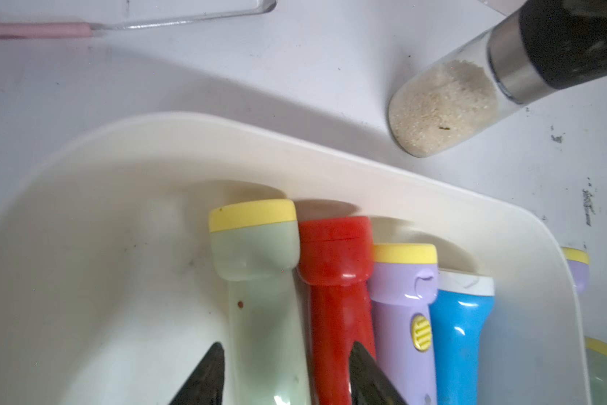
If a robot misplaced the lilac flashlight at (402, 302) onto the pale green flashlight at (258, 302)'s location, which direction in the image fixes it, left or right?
right
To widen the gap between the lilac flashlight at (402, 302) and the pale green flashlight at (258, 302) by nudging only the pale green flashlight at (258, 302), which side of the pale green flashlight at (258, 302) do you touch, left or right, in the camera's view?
right
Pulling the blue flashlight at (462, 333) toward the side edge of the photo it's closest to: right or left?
right
